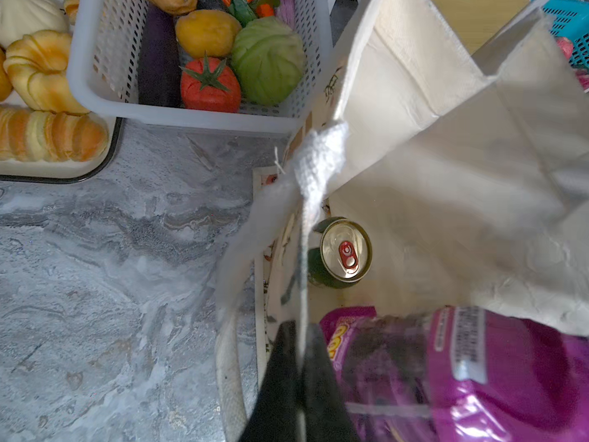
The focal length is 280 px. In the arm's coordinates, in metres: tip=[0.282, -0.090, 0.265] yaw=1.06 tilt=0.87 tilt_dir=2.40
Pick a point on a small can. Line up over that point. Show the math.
Small can: pixel (344, 252)
Where the gripper would land: (241, 312)
Gap right in the image ~ 0.084 m
Gap up in the image ~ 0.051 m
Image right, in the arm's axes = (cos(yaw), sin(yaw)) = (cos(1.06), sin(1.06)) = (0.489, 0.872)
Image up, in the arm's axes = (-sin(yaw), cos(yaw)) = (-0.872, 0.489)
Move = gap right * image right + gap up * image up = 0.084 * (0.489, 0.872) + 0.051 * (-0.872, 0.489) = (-0.003, 0.098) m
Target = tip + move = (0.282, -0.090) + (-0.003, 0.098) = (0.279, 0.008) m
Distance to move = sqrt((-0.003)**2 + 0.098**2) = 0.098 m
Lined up to begin with (within 0.02 m)? 0.098 >= 0.02, so no
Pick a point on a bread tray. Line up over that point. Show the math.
Bread tray: pixel (39, 172)
Where the gripper would land: (241, 312)
Gap right in the image ~ -0.224 m
Gap up in the image ~ 0.134 m
Image right, in the arm's axes = (cos(yaw), sin(yaw)) = (cos(1.06), sin(1.06)) = (0.489, 0.872)
Image up, in the arm's axes = (-sin(yaw), cos(yaw)) = (-0.872, 0.489)
Move = gap right * image right + gap up * image up = -0.224 * (0.489, 0.872) + 0.134 * (-0.872, 0.489) = (-0.226, -0.130) m
Target = tip + move = (0.282, -0.090) + (-0.226, -0.130) = (0.056, -0.220) m
Distance to move = sqrt((-0.226)**2 + (-0.130)**2) = 0.261 m
Lined up to begin with (within 0.02 m)? 0.261 >= 0.02, so no
